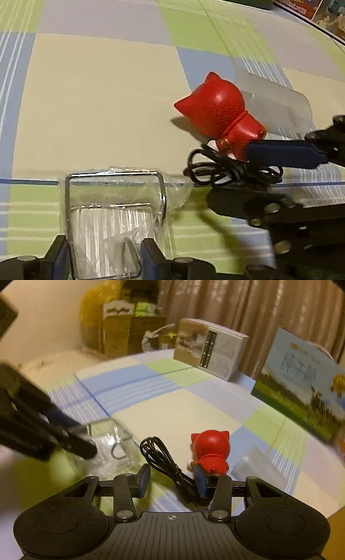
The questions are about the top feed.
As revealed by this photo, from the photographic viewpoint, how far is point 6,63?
25.6 centimetres

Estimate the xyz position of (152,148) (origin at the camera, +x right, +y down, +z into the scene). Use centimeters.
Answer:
(-1.4, 0.7, 24.6)

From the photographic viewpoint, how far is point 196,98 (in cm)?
25.5

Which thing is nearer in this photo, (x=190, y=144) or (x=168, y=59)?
(x=190, y=144)

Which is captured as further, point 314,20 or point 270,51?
point 314,20

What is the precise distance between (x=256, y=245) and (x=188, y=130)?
0.10 metres

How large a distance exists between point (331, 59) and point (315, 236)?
17.35 inches

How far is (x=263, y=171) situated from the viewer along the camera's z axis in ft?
0.77

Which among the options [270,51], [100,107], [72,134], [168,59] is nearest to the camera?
[72,134]

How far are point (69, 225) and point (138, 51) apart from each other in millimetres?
219

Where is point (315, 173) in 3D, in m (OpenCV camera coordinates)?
(0.133, 0.028, 0.295)

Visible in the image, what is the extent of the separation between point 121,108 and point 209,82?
71 mm

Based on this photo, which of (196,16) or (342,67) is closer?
(196,16)

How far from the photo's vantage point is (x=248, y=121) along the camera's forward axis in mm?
253

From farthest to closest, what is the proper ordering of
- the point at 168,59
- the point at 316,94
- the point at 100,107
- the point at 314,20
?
the point at 314,20, the point at 316,94, the point at 168,59, the point at 100,107

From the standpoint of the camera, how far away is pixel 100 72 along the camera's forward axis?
0.939ft

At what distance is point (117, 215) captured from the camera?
158 millimetres

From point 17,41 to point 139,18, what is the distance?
14.8cm

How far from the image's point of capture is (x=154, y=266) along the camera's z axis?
0.366 feet

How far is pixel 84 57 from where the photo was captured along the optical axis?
29.3 cm

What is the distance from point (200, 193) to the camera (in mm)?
234

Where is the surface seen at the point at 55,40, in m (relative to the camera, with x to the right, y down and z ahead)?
(-0.108, -0.096, 0.299)

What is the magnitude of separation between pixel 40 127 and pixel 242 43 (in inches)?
11.46
